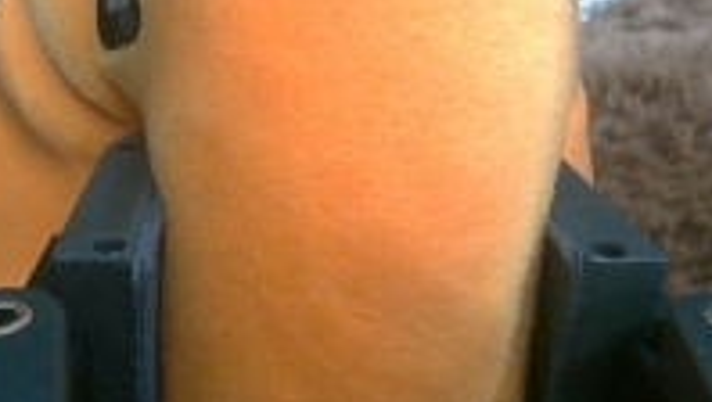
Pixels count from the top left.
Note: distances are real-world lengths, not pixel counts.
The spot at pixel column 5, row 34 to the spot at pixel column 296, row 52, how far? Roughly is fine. My estimate is 59 millimeters.
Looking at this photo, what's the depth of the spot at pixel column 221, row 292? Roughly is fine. That's 80 millimeters.
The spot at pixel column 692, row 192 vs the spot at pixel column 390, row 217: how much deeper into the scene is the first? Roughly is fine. The spot at pixel column 692, row 192 is 104 millimeters farther back.
